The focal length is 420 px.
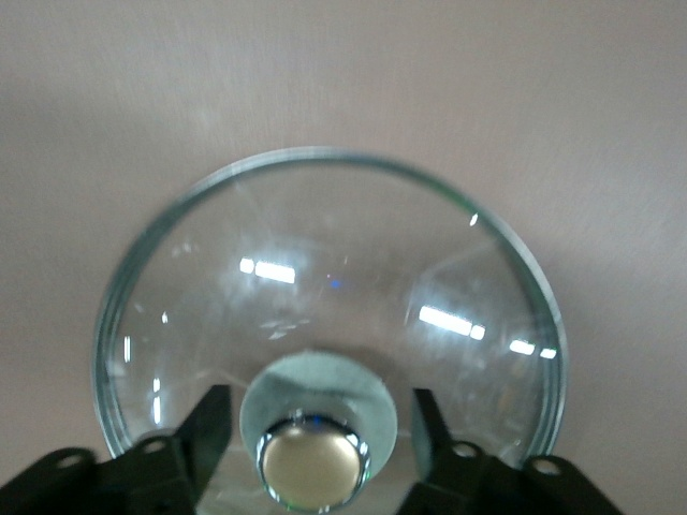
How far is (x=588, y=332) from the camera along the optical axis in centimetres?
21.1

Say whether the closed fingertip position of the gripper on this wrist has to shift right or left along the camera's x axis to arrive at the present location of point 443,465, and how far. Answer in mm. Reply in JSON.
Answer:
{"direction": "right", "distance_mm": 35}

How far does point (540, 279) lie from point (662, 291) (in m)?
0.06

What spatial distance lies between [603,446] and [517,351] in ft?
0.25

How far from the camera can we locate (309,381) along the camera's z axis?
18.0 cm

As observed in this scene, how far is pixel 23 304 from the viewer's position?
0.700 feet

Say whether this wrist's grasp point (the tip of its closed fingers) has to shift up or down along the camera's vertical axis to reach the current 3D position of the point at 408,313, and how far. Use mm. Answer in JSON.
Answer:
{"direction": "up", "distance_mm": 36}

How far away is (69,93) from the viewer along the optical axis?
195 millimetres

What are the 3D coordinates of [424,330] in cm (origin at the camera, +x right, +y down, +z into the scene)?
(3.9, 3.5, 21.0)

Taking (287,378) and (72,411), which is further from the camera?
(72,411)

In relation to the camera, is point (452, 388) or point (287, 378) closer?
point (287, 378)

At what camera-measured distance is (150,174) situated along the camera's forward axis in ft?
0.66

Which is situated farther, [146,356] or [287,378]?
[146,356]

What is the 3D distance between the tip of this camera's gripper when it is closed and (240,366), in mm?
69

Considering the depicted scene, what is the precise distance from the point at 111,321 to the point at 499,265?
0.655ft

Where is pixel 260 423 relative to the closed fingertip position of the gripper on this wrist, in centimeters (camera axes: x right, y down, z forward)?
(-2.7, 0.7, 1.5)

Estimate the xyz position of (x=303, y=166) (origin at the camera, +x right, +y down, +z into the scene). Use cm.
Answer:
(-2.1, -4.5, 19.8)

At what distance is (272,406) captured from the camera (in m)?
0.18

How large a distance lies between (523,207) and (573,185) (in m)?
0.03

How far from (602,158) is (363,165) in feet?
0.37

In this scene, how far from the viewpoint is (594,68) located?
190 mm

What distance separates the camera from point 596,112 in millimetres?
193

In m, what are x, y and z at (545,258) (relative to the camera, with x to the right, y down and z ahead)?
(0.098, -0.002, 0.205)

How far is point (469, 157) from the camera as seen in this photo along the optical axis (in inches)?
7.76
